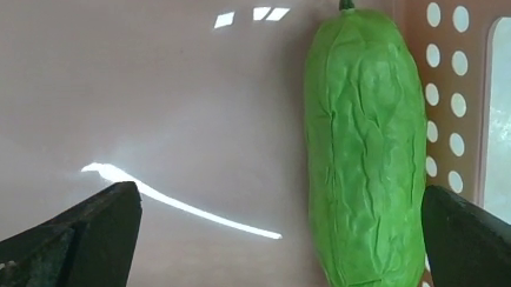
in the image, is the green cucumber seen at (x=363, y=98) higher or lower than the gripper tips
Higher.

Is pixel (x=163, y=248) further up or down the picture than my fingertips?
Down.

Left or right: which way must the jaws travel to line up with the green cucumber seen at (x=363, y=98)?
Right.

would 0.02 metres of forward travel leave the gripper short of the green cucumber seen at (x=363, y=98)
Yes.

